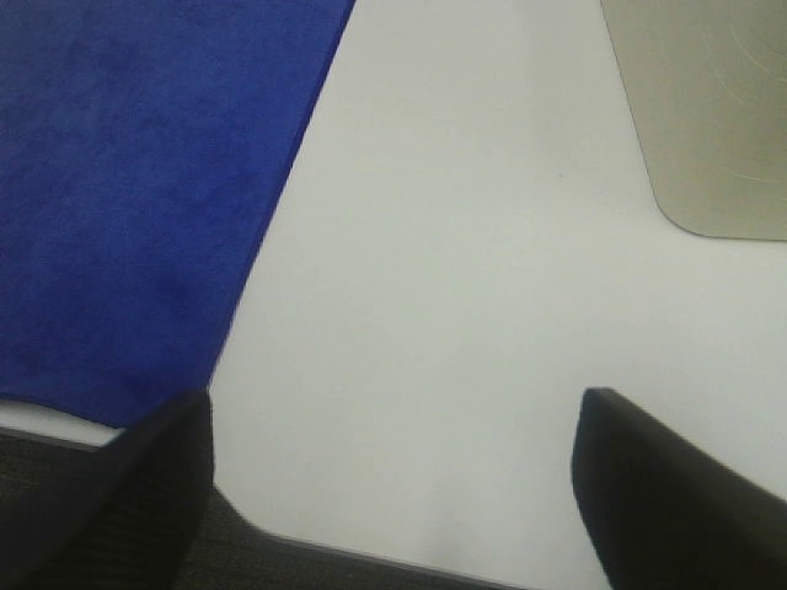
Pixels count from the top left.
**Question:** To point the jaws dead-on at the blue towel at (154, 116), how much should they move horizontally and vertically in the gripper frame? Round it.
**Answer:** Left: 0.17 meters, then up: 0.02 meters

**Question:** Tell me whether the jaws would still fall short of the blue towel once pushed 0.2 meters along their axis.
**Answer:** Yes

